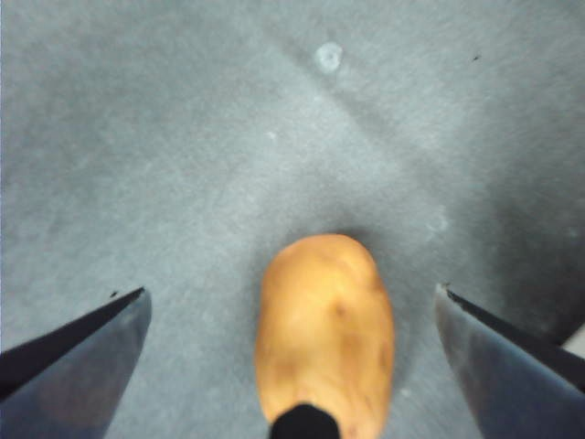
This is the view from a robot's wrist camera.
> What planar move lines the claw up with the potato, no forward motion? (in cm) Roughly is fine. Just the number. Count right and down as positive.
[1, 4]
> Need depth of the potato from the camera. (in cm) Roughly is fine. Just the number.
16
